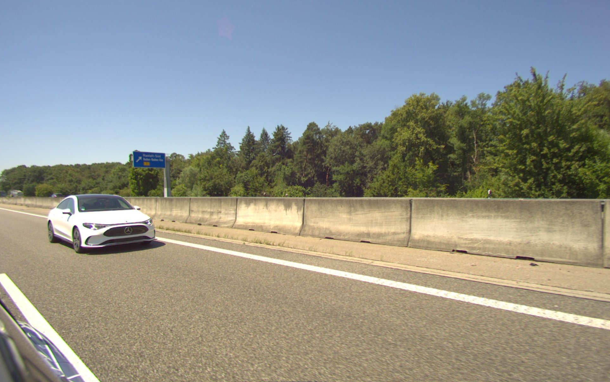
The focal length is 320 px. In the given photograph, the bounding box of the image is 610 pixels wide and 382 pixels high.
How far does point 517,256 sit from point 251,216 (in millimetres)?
8244

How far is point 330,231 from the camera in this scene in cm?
933

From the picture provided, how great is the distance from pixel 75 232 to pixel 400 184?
32.8m

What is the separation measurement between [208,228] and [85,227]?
13.6ft

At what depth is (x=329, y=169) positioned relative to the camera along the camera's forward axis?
77.8m

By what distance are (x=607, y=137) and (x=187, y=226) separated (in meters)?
29.9

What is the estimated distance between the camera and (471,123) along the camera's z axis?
188 ft

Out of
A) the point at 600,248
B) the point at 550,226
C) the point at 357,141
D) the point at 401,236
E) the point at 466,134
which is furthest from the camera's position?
the point at 357,141

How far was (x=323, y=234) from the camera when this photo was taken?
372 inches

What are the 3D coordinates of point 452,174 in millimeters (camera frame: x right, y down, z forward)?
(27131, -2868, 59040)

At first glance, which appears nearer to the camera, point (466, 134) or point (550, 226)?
point (550, 226)

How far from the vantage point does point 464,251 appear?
712 centimetres

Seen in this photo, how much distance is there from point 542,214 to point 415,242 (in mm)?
2532

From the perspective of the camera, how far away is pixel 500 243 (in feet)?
21.9

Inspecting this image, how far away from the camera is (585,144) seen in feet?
68.4

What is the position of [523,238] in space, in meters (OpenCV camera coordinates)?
(4.37, 0.92, 6.42)

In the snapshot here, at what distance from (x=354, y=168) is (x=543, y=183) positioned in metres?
47.6

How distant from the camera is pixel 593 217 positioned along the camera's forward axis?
582cm

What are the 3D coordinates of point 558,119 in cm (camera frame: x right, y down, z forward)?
(1741, -478, 2208)

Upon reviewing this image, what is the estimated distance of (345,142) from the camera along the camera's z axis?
7264cm

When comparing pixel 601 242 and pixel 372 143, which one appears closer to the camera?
pixel 601 242

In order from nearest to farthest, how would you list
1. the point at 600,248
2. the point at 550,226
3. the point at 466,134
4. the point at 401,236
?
the point at 600,248, the point at 550,226, the point at 401,236, the point at 466,134
